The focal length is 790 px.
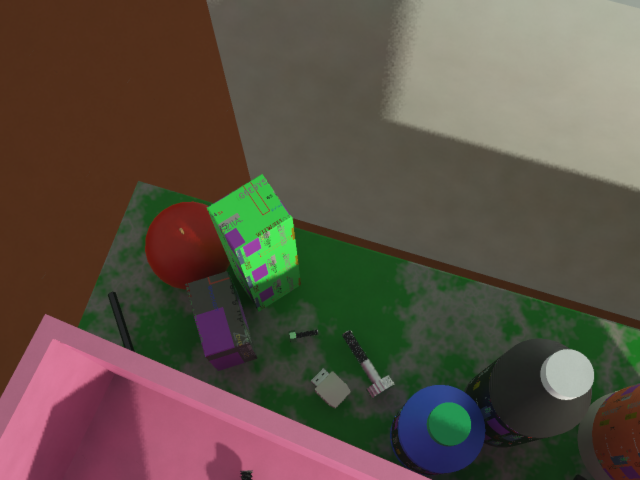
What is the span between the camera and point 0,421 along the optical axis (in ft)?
1.737

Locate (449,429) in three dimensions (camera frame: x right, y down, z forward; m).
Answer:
(0.092, 0.134, 0.561)

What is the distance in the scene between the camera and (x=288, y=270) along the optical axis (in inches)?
26.12

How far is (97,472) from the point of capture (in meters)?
0.680

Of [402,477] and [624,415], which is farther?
[624,415]

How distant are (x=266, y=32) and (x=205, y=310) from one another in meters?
0.360

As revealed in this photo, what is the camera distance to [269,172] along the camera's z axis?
4.137 feet

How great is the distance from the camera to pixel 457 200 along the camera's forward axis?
1133 millimetres

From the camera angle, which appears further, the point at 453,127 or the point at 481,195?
the point at 481,195

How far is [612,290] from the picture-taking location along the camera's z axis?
1281mm

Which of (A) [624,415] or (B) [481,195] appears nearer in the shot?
(A) [624,415]

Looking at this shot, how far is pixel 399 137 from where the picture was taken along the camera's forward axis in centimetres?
100.2

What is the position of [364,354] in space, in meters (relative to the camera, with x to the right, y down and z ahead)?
(0.039, 0.101, 0.697)

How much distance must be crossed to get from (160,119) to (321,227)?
0.376m

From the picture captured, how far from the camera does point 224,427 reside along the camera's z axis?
2.264ft

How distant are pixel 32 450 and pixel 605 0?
22.58 inches

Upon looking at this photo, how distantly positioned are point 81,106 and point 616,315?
3.467 feet
